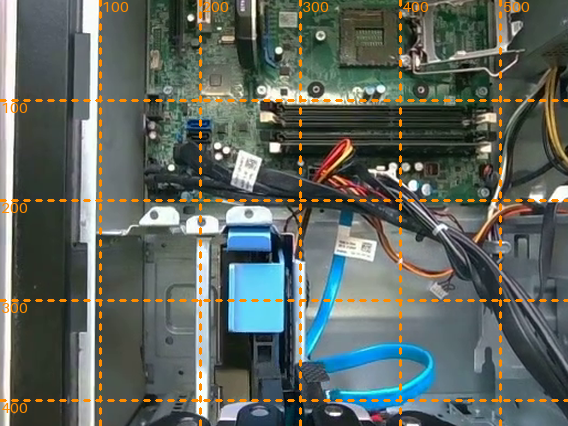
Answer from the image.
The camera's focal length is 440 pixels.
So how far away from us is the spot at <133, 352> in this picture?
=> about 275 millimeters
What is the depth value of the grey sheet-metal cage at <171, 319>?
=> about 316 millimeters
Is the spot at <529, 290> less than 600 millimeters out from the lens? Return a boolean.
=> true
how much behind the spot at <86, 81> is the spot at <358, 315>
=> about 172 millimeters
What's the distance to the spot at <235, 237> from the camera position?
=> about 163 millimeters
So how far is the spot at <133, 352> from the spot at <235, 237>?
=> about 159 millimeters
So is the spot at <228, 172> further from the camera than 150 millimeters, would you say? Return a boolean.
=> true
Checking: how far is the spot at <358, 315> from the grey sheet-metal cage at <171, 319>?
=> about 138 millimeters
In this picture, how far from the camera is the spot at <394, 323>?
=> about 327 millimeters
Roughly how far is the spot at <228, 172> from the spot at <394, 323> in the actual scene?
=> about 176 millimeters
